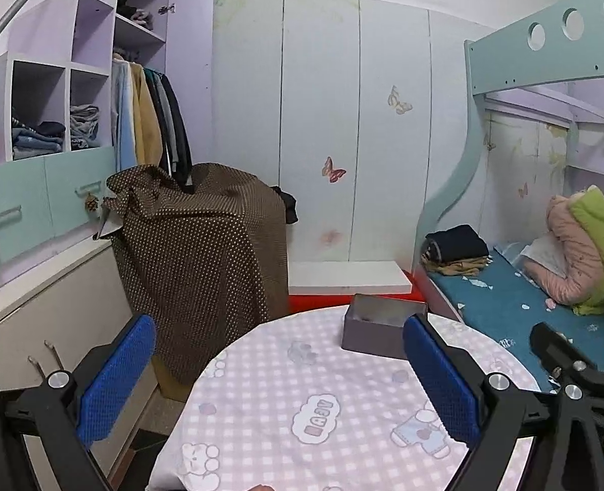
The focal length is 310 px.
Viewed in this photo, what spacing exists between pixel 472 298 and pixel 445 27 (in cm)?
140.7

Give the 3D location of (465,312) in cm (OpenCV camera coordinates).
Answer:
(65.9, 27.3, 110.3)

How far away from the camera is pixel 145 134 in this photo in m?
1.025

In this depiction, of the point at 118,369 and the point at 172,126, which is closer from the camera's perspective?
the point at 118,369

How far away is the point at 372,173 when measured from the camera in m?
1.546

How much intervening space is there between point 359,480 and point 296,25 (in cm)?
170.6

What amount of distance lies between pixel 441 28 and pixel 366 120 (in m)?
0.729

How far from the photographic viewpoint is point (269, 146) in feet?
4.921

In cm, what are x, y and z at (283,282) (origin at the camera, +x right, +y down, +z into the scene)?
(-7.5, 15.3, 127.8)

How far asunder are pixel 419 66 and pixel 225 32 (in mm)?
1025

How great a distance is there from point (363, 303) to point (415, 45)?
4.776 ft

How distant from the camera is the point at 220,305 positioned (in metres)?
0.903

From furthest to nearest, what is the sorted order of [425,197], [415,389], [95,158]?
[425,197], [95,158], [415,389]

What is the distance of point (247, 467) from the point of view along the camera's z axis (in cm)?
29.7

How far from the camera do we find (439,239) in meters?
1.466

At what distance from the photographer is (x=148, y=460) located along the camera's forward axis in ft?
2.684

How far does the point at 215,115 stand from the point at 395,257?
1232 mm

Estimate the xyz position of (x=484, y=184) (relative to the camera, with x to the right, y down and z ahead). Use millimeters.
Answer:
(1053, -332, 1541)

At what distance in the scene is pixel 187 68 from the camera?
4.203 feet

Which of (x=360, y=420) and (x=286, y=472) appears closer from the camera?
(x=286, y=472)

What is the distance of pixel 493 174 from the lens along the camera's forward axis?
1.519 m

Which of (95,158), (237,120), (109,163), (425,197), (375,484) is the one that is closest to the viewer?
(375,484)

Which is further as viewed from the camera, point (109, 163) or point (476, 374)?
point (109, 163)
